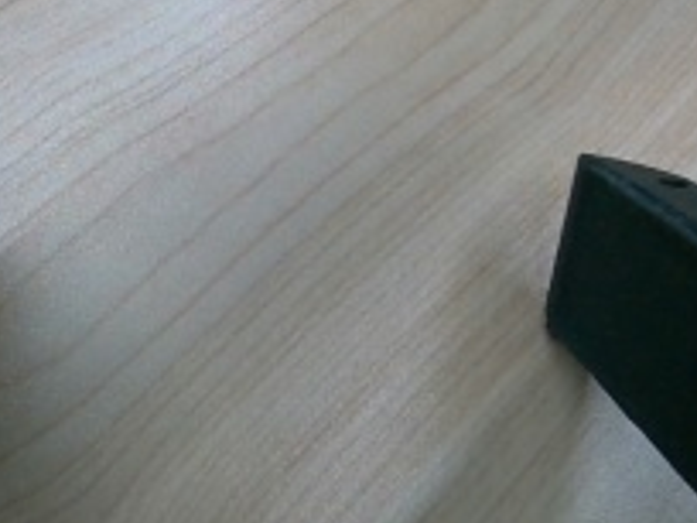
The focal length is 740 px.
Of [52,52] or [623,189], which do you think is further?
[52,52]

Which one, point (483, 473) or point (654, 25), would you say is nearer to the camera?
point (483, 473)

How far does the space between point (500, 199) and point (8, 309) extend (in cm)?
7.4

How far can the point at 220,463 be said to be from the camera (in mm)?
96

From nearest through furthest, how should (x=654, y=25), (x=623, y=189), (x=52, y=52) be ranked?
(x=623, y=189)
(x=52, y=52)
(x=654, y=25)

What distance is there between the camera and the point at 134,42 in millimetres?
114

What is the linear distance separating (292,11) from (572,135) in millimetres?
49

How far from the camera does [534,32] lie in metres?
0.129

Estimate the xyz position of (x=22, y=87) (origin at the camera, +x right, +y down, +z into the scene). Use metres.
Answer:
(-0.051, -0.027, 0.108)

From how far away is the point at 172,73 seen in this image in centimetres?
11.4

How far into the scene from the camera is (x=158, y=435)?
0.314 ft

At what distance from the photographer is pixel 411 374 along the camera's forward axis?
0.346 feet

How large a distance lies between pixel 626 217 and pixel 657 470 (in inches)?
1.55

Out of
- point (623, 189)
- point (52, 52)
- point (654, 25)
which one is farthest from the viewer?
point (654, 25)

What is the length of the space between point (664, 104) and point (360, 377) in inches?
2.69

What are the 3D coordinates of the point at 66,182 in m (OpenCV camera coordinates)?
(-0.042, -0.012, 0.105)

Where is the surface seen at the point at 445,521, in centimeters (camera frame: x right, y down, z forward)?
(1.2, 3.3, 10.0)

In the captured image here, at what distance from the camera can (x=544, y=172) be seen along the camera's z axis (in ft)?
0.394

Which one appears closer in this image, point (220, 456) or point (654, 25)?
point (220, 456)

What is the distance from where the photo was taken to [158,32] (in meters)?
0.116

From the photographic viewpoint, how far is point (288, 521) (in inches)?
3.77

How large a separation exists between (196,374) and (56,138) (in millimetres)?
42

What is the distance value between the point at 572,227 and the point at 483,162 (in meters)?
0.025
